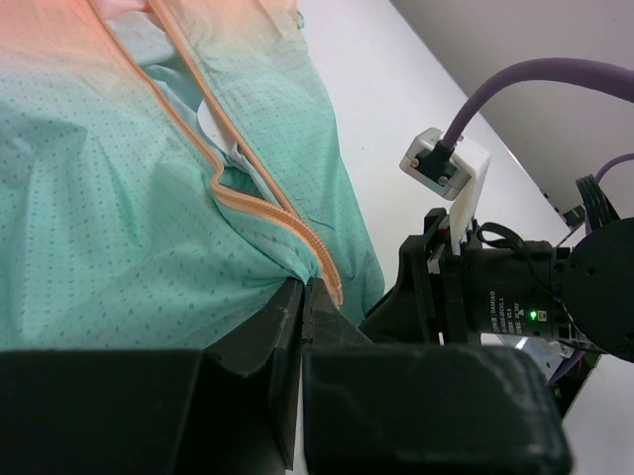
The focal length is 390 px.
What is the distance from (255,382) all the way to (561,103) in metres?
0.701

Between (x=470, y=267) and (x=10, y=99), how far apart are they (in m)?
0.325

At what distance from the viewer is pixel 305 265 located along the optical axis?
152 millimetres

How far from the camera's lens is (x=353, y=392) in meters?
0.032

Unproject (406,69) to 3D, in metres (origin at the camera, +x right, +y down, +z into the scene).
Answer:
(0.132, -0.276, 0.618)

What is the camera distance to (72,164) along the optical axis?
0.888 feet

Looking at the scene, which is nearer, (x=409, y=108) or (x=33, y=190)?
(x=33, y=190)

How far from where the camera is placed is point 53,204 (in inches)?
10.19

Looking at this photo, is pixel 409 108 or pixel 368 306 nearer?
pixel 368 306

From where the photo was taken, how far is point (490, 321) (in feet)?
0.741

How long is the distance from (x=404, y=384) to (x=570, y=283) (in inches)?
7.97

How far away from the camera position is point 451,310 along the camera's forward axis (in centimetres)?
22.4

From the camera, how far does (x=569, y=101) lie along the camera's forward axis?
1.919 feet

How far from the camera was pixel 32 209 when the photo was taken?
25.0cm

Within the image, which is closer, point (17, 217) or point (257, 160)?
point (17, 217)

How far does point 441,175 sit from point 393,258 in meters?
0.186

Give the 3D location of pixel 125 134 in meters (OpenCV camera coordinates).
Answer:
(-0.157, -0.085, 0.302)

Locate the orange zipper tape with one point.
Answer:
(264, 208)
